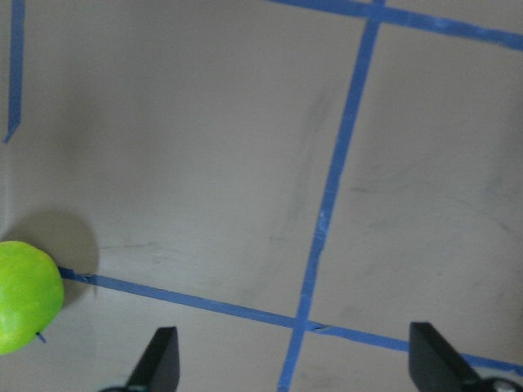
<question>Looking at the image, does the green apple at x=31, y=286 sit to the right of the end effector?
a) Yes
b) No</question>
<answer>b)</answer>
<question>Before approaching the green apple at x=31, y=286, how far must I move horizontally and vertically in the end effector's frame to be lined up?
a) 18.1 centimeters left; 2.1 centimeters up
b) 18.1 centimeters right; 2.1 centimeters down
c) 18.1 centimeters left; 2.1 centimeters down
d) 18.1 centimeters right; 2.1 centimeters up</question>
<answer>c)</answer>
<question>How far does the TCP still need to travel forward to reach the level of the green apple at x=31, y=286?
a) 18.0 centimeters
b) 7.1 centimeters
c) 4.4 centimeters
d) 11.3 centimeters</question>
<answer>d)</answer>
